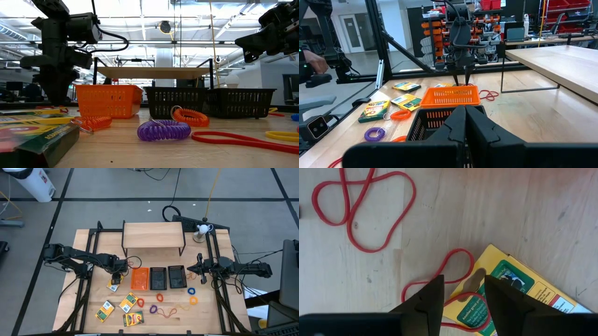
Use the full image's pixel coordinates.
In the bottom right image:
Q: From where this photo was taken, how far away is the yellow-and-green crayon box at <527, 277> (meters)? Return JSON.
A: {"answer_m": 0.122}
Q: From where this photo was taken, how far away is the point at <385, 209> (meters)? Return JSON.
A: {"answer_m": 0.115}
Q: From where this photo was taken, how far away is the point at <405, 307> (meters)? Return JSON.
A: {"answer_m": 0.063}
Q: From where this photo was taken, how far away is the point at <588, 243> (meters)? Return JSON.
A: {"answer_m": 0.122}
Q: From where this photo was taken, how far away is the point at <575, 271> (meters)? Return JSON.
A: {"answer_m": 0.127}
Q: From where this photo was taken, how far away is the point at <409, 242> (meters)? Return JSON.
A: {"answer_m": 0.121}
